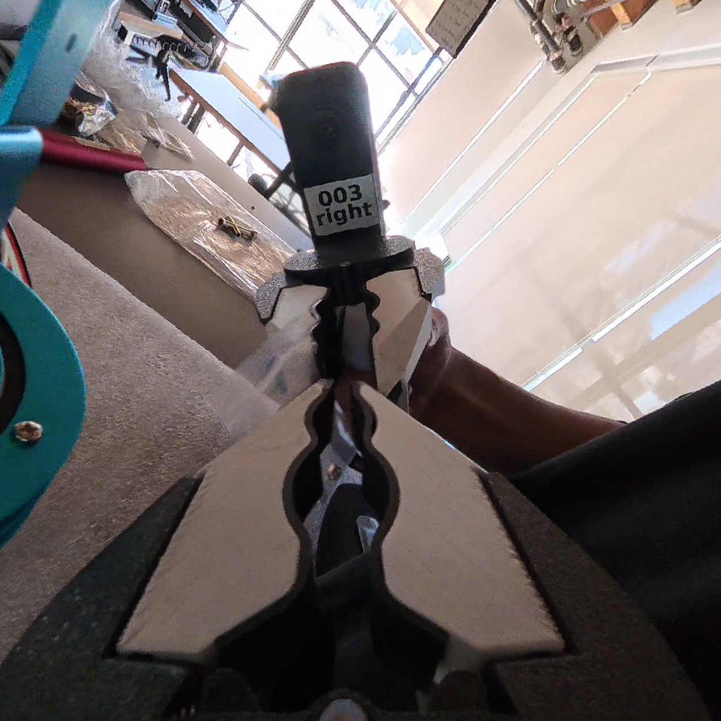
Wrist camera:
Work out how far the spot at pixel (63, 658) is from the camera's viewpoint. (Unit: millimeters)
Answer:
I'd say 55mm.
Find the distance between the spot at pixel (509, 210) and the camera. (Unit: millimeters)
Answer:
4462mm, roughly.
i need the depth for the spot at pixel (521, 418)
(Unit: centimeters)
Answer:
Depth: 36.4cm.
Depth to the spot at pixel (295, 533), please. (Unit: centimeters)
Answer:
The camera is 7.7cm from the spot at pixel (295, 533).
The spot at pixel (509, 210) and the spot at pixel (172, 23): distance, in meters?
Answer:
I get 2.980m.
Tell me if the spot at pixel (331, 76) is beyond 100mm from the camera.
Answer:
Yes.
